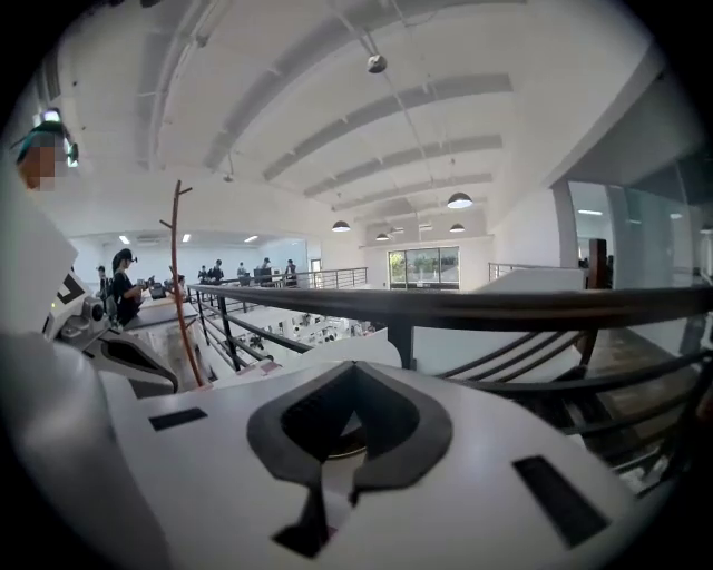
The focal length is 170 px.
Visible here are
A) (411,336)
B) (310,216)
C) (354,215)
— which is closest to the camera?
(411,336)

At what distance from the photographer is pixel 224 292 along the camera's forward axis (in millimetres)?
962

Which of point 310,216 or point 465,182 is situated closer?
point 465,182

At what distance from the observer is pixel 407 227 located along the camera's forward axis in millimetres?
5813

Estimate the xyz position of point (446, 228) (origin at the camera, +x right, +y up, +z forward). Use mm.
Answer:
(3075, 1699, 5265)

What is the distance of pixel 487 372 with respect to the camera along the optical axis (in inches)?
55.05

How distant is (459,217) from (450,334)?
5047mm

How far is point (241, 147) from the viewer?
2.443 meters

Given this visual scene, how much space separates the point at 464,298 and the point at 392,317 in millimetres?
165

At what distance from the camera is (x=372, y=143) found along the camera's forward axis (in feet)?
9.942

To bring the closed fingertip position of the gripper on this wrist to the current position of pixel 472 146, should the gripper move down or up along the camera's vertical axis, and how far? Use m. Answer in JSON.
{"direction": "up", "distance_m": 2.952}

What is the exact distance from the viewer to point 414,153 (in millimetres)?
3279

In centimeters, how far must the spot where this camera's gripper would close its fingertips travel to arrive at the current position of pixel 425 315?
28.7

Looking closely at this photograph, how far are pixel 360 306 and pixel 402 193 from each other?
5245mm

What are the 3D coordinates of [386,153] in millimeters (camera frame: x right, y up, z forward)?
(679, 2930, 3365)

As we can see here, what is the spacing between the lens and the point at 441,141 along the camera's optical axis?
9.227 feet

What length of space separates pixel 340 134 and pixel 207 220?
3.432m

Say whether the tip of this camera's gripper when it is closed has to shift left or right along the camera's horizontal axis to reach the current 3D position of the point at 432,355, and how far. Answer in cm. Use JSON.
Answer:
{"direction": "right", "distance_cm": 86.1}

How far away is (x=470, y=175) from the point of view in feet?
12.100

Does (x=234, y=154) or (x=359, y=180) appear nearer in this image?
(x=234, y=154)

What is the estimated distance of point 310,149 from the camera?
9.722 feet

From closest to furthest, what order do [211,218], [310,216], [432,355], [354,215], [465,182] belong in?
[432,355] < [211,218] < [465,182] < [310,216] < [354,215]

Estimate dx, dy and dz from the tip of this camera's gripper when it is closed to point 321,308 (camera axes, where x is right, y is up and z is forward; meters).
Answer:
(-0.104, -0.043, 0.402)

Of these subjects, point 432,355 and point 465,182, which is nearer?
point 432,355

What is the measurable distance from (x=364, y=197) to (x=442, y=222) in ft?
9.272

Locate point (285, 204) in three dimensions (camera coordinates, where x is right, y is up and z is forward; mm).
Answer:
(-2069, 2143, 4425)

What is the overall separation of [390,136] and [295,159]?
211.4 centimetres
